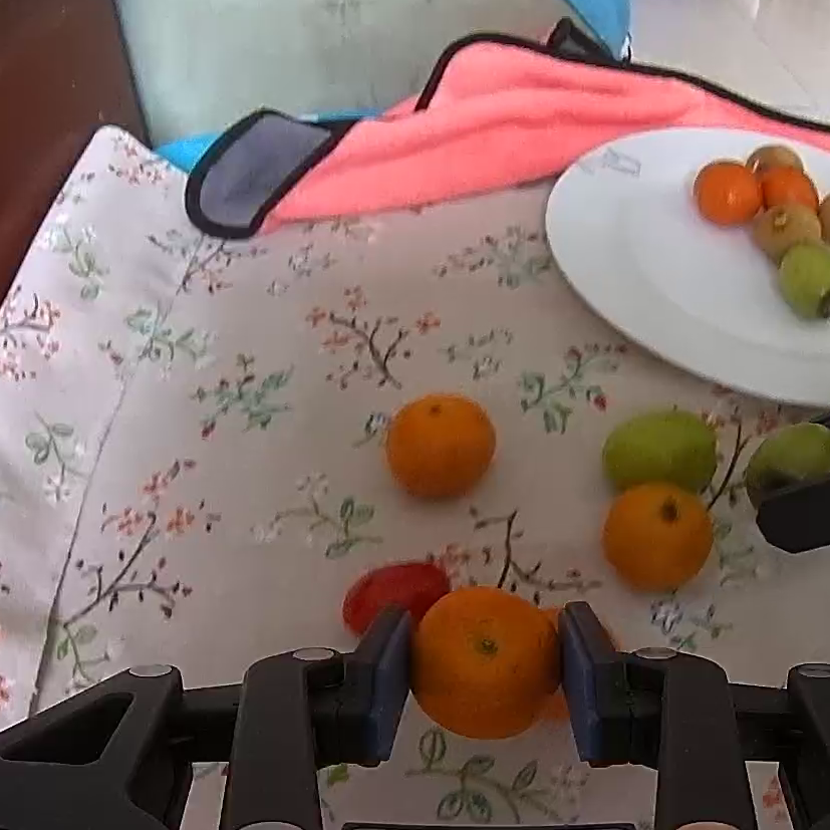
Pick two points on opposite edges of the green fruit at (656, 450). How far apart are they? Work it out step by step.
Actual size ≈ 3.6 cm
Edges: (603, 450), (717, 451)
Size in the image = √((717 - 603)² + (451 - 450)²) = 114 px
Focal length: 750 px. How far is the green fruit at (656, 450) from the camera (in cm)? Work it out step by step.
Distance from the camera = focal length · actual size / size in the image = 750 · 3.6 / 114 = 23.7 cm
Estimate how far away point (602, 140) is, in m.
0.367
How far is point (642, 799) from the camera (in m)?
0.178
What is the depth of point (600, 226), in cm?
31.9
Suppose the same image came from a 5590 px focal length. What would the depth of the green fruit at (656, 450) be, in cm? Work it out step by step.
Distance from the camera = focal length · actual size / size in the image = 5590 · 3.6 / 114 = 176.5 cm
